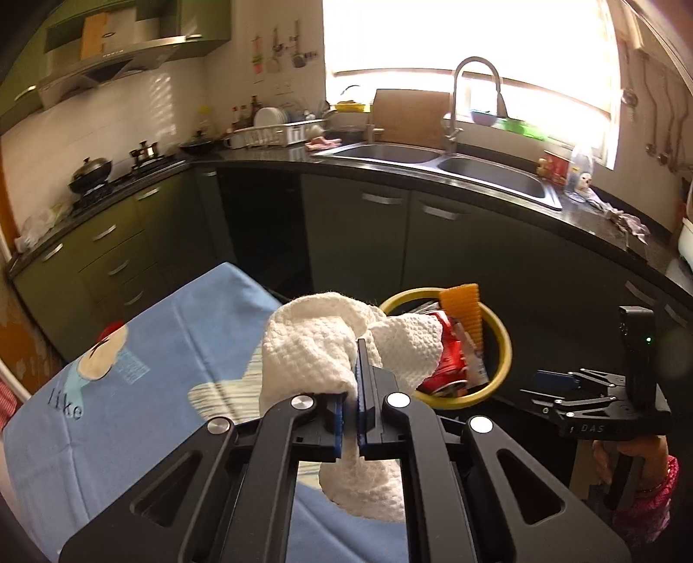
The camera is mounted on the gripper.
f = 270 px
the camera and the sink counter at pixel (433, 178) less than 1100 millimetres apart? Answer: yes
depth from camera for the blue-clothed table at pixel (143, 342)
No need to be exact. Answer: Somewhere near 299 millimetres.
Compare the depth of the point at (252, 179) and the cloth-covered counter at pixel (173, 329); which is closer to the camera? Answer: The nearer one is the cloth-covered counter at pixel (173, 329).
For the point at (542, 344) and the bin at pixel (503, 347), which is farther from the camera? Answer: Probably the point at (542, 344).
